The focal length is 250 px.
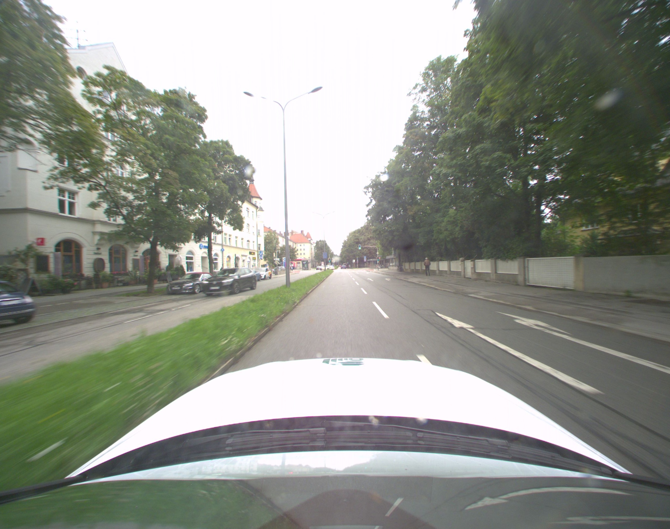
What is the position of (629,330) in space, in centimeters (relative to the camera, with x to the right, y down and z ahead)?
(640, 148, 554)

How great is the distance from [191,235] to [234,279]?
428cm

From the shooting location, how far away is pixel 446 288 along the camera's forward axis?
15735mm

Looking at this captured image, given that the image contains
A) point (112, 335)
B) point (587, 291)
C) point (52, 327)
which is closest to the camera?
point (112, 335)

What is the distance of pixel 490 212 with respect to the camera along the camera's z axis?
1697cm

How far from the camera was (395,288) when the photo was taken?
50.6 feet

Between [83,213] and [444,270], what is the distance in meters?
31.3

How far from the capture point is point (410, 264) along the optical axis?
123ft

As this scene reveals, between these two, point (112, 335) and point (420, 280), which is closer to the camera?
point (112, 335)

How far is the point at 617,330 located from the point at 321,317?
7053 millimetres

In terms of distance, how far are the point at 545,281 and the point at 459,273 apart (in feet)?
29.6

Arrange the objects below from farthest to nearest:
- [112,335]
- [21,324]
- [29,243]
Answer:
[29,243] > [21,324] > [112,335]

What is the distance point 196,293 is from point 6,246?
39.7 ft

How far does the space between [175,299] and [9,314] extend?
6335 millimetres

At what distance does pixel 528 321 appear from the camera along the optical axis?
6.48m

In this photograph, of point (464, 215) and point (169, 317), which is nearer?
point (169, 317)

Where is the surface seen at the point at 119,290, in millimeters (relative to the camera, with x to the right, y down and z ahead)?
(-16090, 1997, 18349)

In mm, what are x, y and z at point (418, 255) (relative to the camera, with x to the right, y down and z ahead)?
(10343, -973, 32941)

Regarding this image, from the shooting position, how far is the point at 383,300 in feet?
34.2

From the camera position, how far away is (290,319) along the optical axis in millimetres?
7131

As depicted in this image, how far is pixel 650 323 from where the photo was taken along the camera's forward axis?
18.9 feet

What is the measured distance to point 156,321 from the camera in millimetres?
7496

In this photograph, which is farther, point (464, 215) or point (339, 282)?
point (339, 282)
